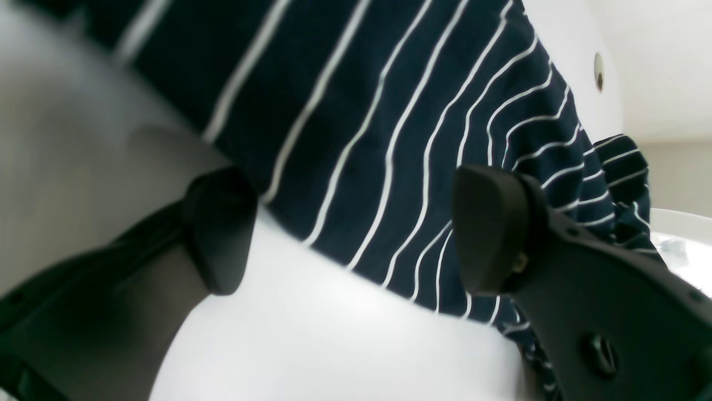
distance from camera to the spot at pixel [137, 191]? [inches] 3.8 in
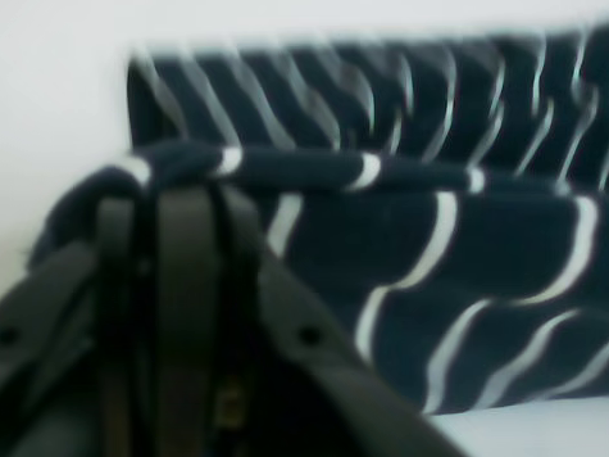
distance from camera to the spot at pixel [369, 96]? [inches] 15.7 in
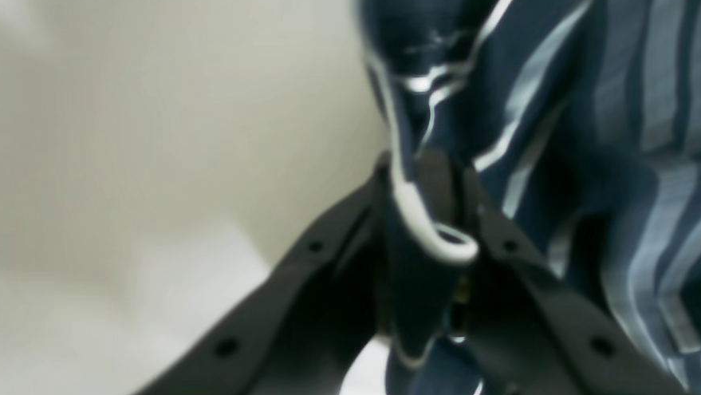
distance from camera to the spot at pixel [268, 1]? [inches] 5.5 in
